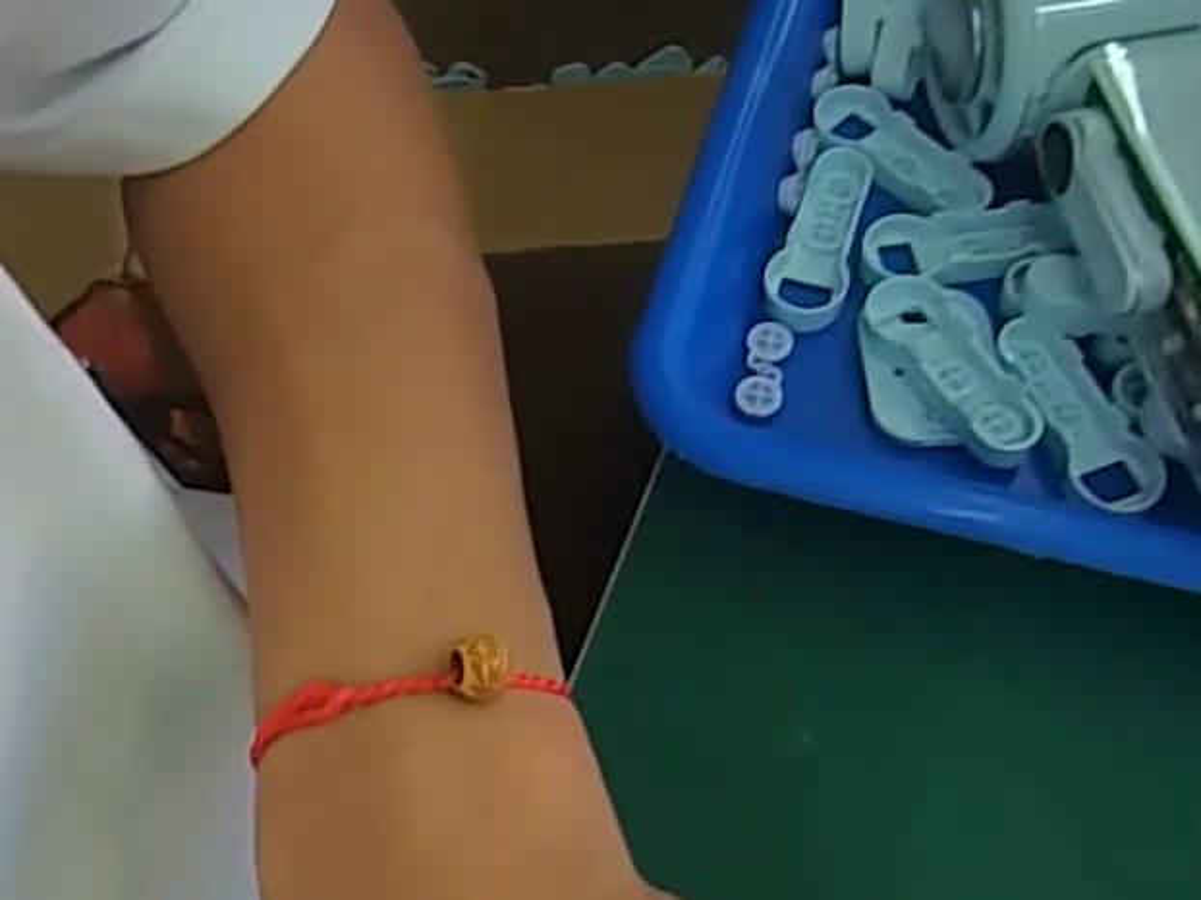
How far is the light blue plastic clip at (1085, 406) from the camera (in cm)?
25.7
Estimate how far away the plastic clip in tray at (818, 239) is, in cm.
28.3
